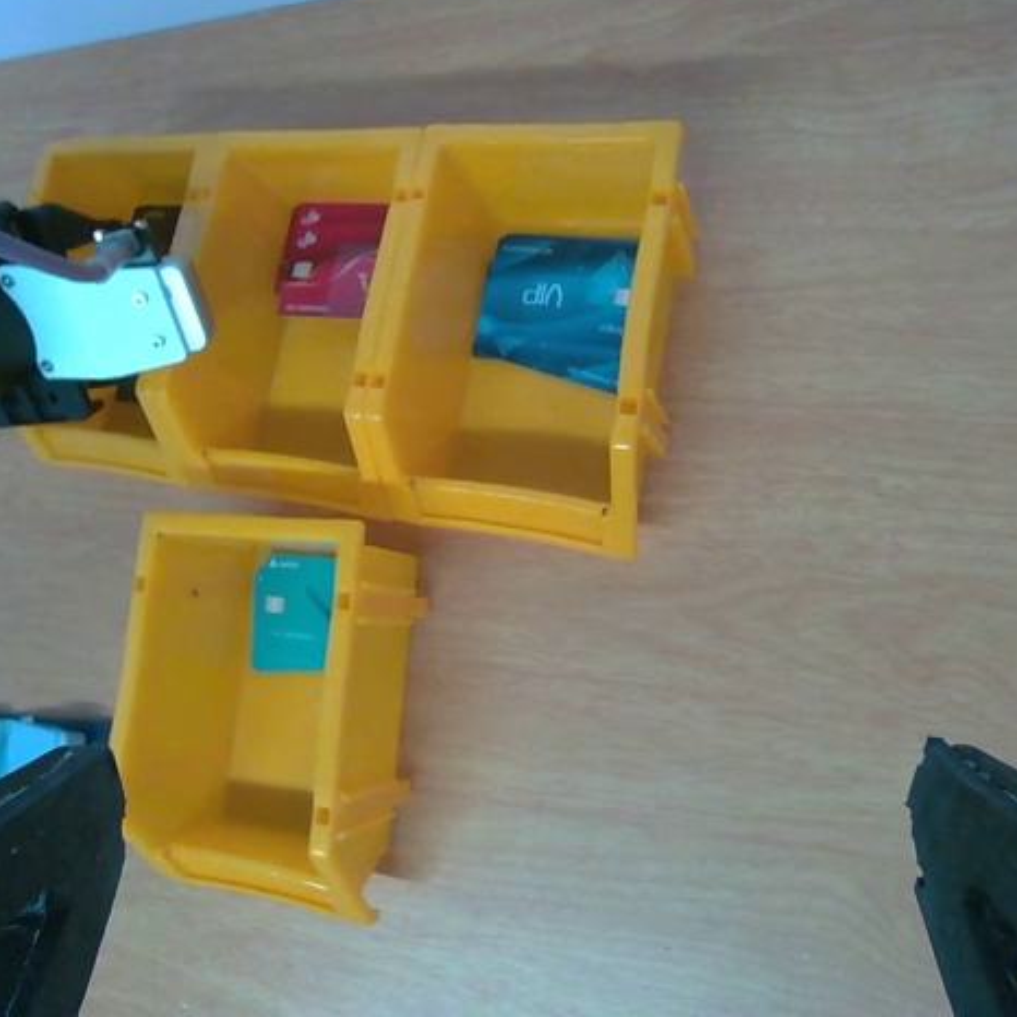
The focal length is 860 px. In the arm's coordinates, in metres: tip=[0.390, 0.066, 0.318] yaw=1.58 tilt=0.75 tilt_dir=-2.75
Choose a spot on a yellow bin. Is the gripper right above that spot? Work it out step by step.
Yellow bin: pixel (260, 775)
Where the gripper would land: (744, 715)
Error right in the image ≈ -0.246 m
Error up in the image ≈ -0.033 m
Image right, in the arm's axes = (cos(yaw), sin(yaw)) = (cos(1.58), sin(1.58)) = (-0.009, 1.000)
Image up, in the arm's axes = (-sin(yaw), cos(yaw)) = (-1.000, -0.009)
Move = error right × image right + error up × image up = -0.246 × (-0.009, 1.000) + (-0.033) × (-1.000, -0.009) = (0.035, -0.246) m
Goal = tip + move = (0.390, 0.066) + (0.035, -0.246) = (0.425, -0.180) m
Distance to move = √(0.035² + (-0.246)²) = 0.248 m
Lined up (within 0.02 m)? 0.248 ≥ 0.02, so no
